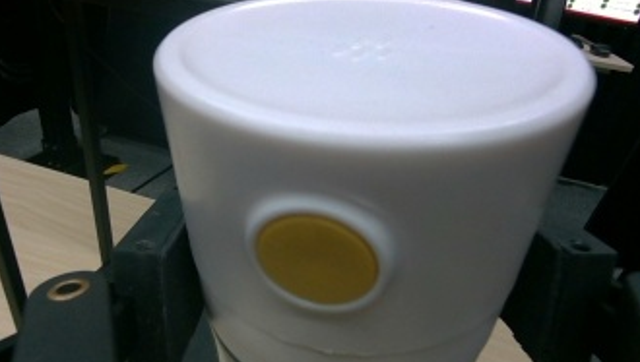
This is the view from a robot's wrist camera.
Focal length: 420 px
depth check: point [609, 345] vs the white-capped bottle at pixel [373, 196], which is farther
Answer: point [609, 345]
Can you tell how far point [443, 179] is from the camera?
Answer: ~1.8 inches
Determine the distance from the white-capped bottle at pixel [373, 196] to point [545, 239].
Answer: ~1.7 inches
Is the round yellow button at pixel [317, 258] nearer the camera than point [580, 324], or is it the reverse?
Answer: the round yellow button at pixel [317, 258]
